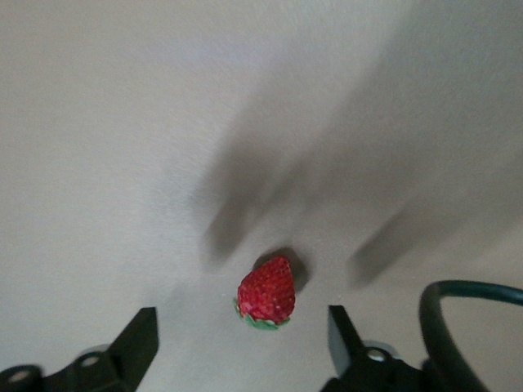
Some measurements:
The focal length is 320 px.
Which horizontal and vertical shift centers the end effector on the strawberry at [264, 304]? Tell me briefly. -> 1.1 cm to the right and 0.8 cm up, roughly.
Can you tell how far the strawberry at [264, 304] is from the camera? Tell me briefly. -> Approximately 15.6 cm.
